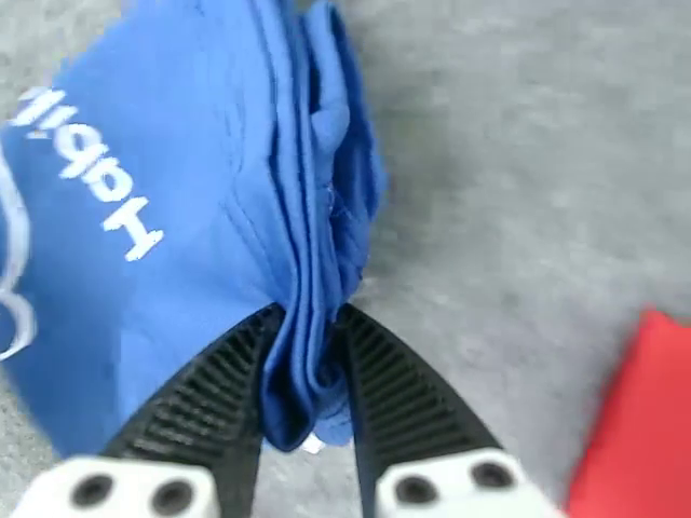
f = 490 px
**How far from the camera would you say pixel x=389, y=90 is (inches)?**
6.9 in

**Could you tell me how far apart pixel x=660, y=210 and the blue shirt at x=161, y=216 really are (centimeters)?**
17.7 cm

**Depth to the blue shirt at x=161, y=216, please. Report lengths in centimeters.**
18.2 cm

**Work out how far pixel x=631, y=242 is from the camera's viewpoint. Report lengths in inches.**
6.8 in

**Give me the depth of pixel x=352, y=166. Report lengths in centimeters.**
13.7 cm

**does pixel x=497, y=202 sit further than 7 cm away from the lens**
yes

